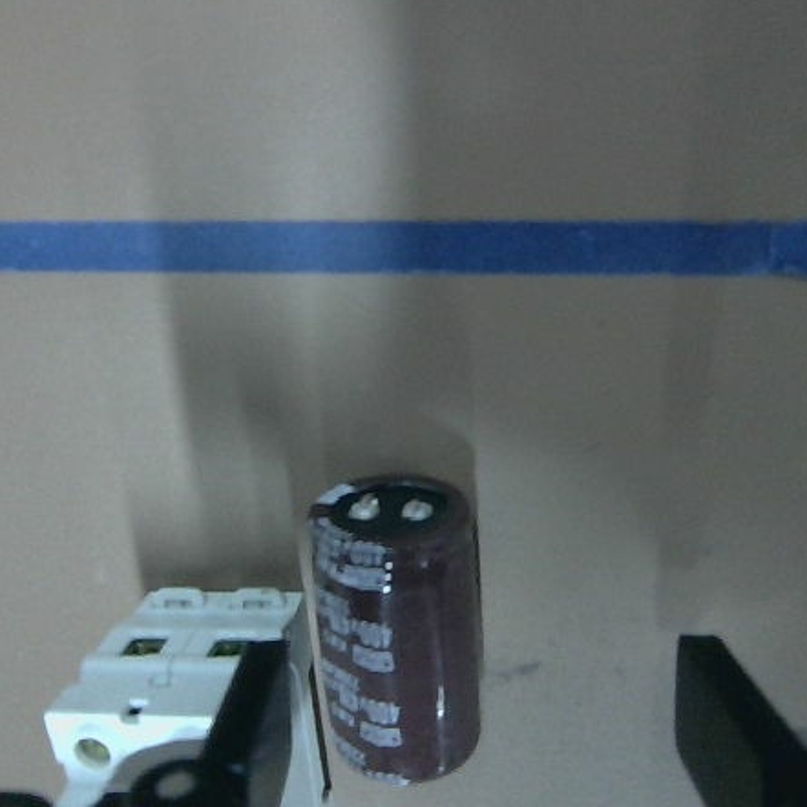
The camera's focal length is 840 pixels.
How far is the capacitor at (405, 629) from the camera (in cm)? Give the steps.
Real span ≈ 3.5 cm
Opposite edges: (312, 635), (481, 625)
Span in pixels = √((481 - 312)² + (635 - 625)²) = 169 px
Depth = focal length · real span / span in pixels = 840 · 3.5 / 169 = 17.4 cm
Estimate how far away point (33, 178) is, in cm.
16.6
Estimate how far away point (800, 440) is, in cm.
16.5
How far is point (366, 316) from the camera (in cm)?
16.6
